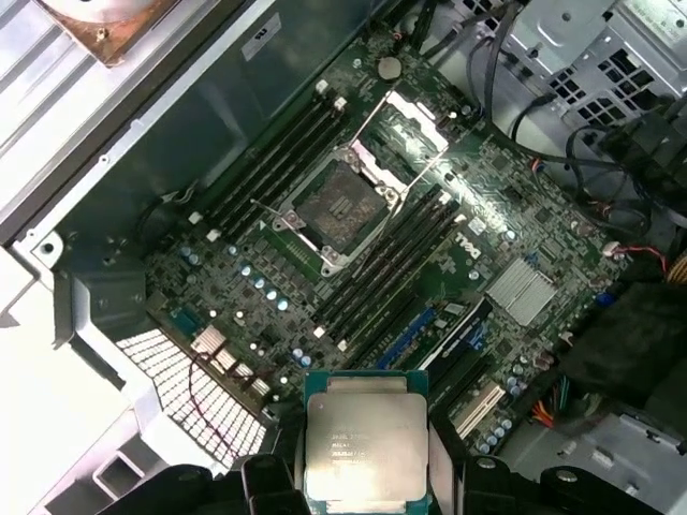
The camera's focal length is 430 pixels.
Question: So how far away from us is the cpu seen at [365, 444] in this picture in millimeters?
Answer: 149

Question: Does the camera see the green motherboard seen at [483, 215] at a greater distance than point [115, 161]?
Answer: Yep

Question: Tell me how far it is between point [434, 72] and the green motherboard seen at [483, 215]. In millimeters, please.
Answer: 130

Question: How much further from the camera does point [607, 237] appear to be than point [185, 454] in millimeters?
Answer: 163

Question: What distance is point [454, 106] from the camera at in millimeters?
Answer: 363

Question: distance from camera to point [434, 72] in millimeters?
Answer: 364

Question: is point [570, 296] further away than 900 mm from cam
Answer: Nope

